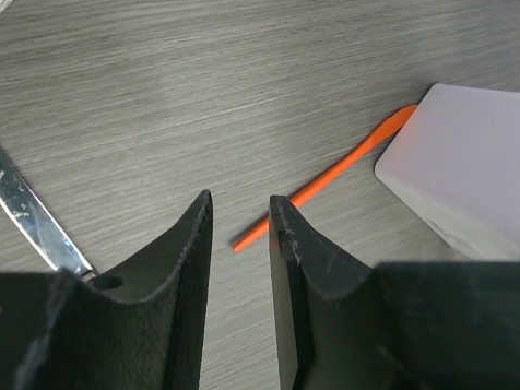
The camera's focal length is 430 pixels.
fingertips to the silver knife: 16 centimeters
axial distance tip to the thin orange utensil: 15 centimeters
